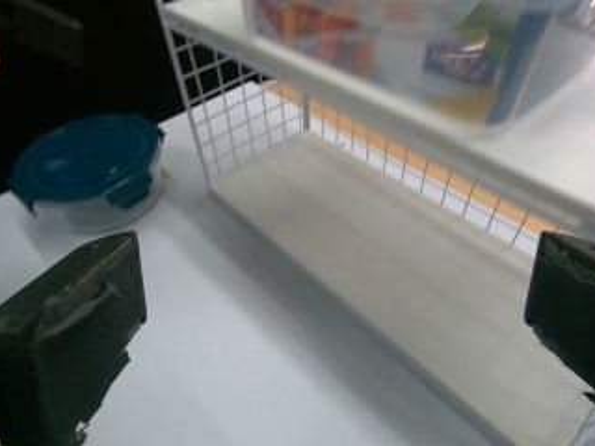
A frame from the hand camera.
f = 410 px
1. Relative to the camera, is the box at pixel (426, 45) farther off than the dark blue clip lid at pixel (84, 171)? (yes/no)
no
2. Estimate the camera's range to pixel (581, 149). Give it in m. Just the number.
0.169
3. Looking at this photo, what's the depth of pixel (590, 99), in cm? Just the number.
19.4
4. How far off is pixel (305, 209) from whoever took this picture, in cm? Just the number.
42.6
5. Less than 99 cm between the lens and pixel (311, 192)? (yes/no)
yes
